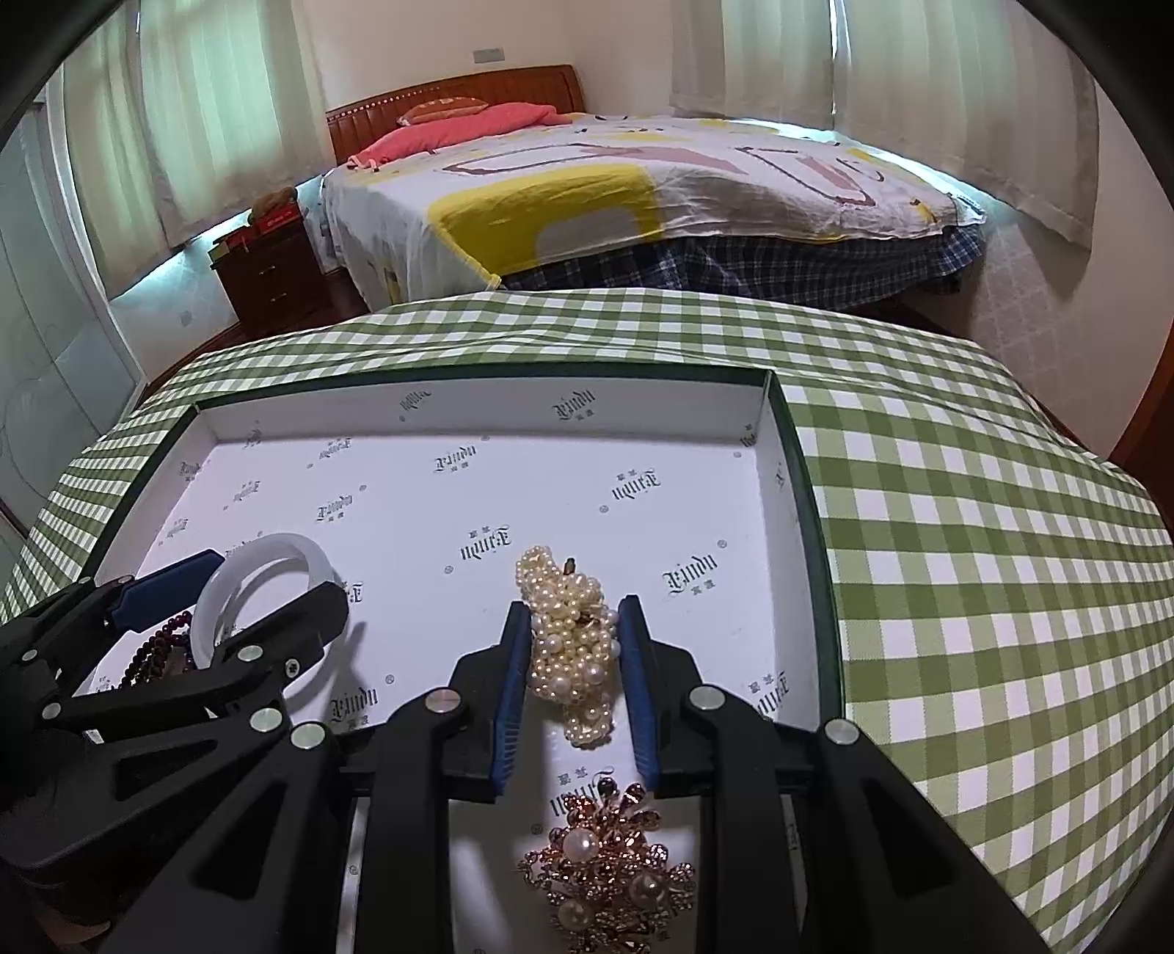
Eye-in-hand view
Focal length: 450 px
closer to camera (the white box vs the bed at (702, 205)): The white box
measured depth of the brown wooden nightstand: 57.9in
